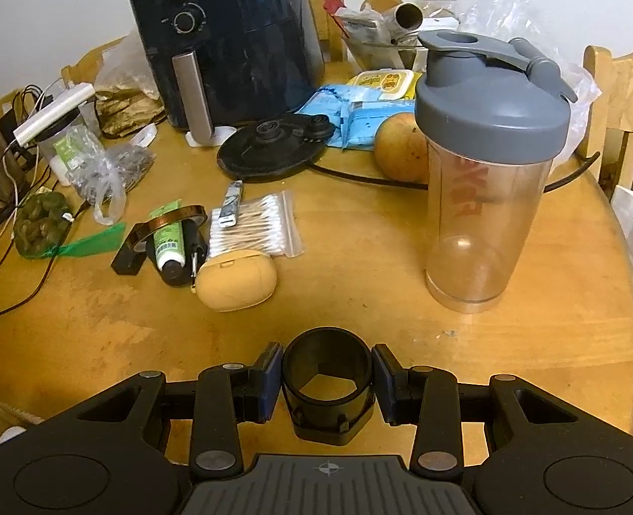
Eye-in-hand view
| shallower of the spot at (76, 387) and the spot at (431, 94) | The spot at (431, 94). |
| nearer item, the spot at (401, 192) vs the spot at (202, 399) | The spot at (202, 399). |
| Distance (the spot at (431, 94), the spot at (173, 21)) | 423 millimeters. |
